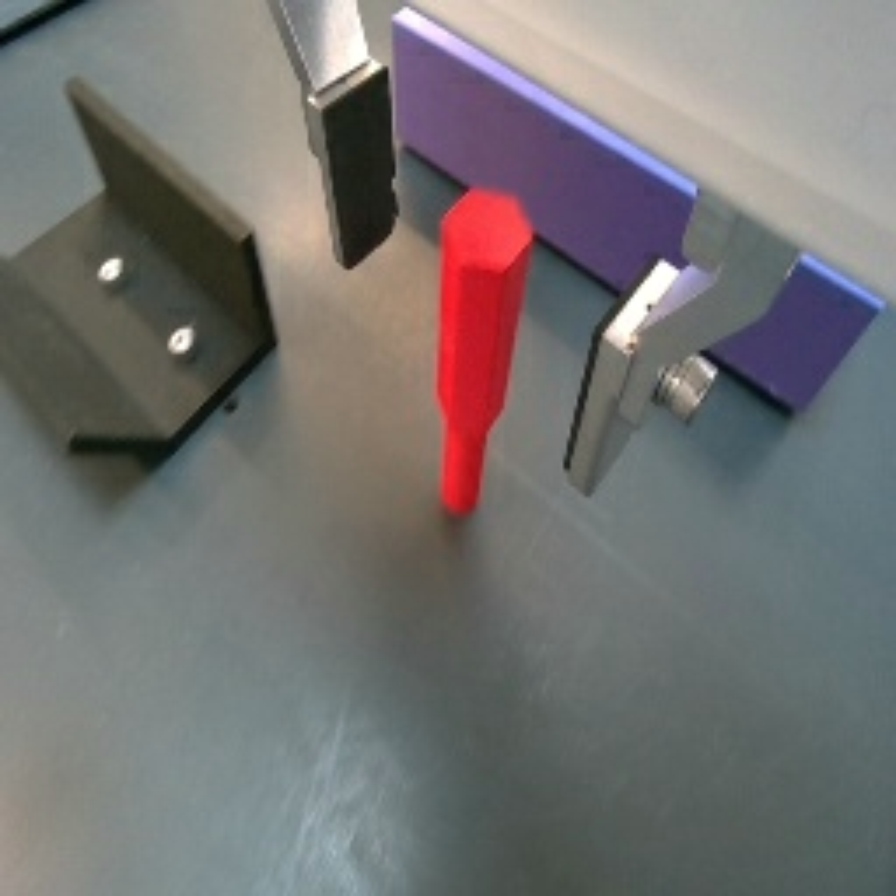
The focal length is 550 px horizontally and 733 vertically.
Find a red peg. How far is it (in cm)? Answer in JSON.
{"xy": [488, 239], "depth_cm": 13.3}
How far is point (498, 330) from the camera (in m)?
0.143
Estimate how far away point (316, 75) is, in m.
0.138
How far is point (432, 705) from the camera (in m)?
0.184
